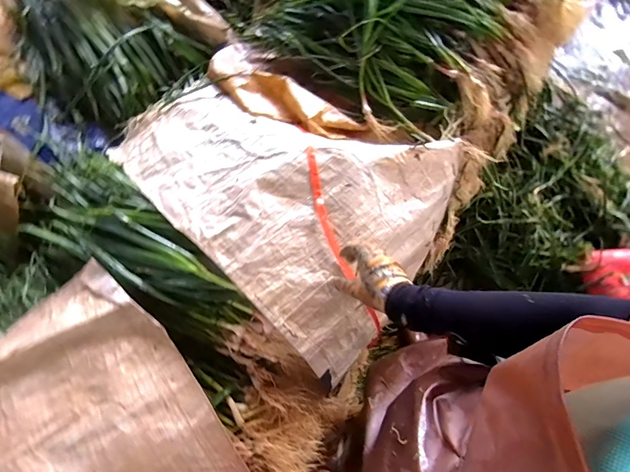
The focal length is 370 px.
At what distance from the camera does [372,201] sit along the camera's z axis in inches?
26.78

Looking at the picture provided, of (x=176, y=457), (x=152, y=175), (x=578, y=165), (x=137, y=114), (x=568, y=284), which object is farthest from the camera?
(x=578, y=165)

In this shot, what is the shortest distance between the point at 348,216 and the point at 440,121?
0.337m

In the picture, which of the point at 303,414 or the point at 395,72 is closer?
the point at 303,414

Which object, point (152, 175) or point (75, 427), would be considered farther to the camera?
point (152, 175)

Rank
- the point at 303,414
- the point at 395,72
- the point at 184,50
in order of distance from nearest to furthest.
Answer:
the point at 303,414 < the point at 395,72 < the point at 184,50

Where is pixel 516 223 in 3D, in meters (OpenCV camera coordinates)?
(0.713, -0.043, 1.301)

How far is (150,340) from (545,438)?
22.45 inches

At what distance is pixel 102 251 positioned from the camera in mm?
654

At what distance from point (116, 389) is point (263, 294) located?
0.268m

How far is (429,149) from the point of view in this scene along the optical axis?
747 mm

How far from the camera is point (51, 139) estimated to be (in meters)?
0.866

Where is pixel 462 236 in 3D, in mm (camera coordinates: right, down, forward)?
(537, 1, 1344)

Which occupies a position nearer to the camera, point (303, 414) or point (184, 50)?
point (303, 414)

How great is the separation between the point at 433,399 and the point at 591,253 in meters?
1.239

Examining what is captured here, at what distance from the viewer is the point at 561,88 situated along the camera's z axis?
1885 millimetres

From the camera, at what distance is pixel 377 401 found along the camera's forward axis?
635 millimetres

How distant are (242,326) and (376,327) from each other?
0.244 meters

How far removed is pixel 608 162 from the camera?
4.922 feet

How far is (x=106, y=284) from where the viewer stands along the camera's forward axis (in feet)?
2.060

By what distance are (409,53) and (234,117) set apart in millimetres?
444

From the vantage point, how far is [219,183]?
0.679m

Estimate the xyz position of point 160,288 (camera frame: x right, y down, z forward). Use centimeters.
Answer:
(-26.4, 9.0, 62.9)
